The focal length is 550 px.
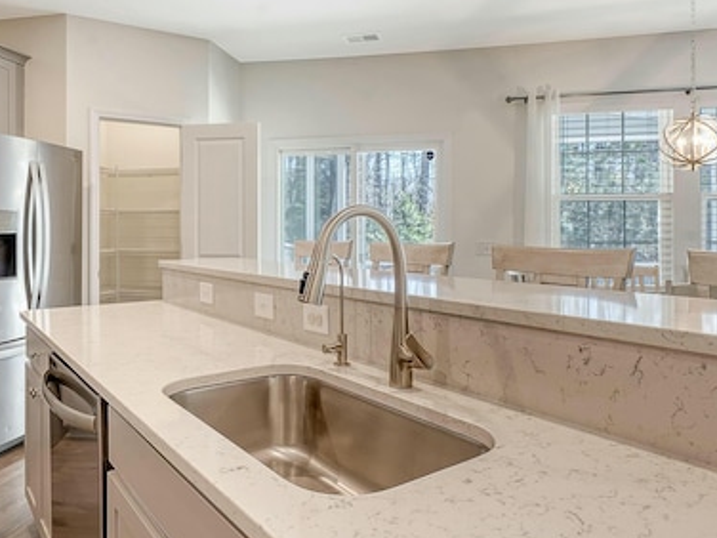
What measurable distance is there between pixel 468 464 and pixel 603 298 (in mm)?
589

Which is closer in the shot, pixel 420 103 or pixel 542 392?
pixel 542 392

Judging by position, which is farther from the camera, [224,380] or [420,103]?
[420,103]

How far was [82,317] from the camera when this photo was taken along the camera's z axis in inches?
80.4

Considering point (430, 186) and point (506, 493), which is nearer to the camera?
point (506, 493)

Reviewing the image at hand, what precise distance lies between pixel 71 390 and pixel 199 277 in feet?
2.68

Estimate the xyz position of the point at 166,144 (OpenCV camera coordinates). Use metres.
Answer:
(-1.91, -1.25, 5.31)

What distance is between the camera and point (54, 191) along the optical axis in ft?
10.7

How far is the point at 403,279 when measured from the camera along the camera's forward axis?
45.3 inches

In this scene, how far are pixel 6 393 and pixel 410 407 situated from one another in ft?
9.32

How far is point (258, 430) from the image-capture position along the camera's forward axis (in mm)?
1313

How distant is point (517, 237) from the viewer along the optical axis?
15.3ft

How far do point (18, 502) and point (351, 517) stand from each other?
2.52m

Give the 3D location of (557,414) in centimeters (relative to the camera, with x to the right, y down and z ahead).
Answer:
(35, 26, 101)

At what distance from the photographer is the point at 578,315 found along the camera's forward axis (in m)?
0.98

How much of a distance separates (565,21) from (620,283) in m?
3.08

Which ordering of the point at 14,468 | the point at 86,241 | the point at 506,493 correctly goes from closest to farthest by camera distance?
the point at 506,493, the point at 14,468, the point at 86,241

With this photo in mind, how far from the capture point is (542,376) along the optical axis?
103cm

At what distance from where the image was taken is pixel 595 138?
14.9 ft

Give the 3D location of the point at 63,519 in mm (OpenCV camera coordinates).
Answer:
(-795, 671, 1492)

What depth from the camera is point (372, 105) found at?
16.0ft

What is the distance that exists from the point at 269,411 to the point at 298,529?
71 cm

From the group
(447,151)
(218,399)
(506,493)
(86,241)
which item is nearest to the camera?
(506,493)
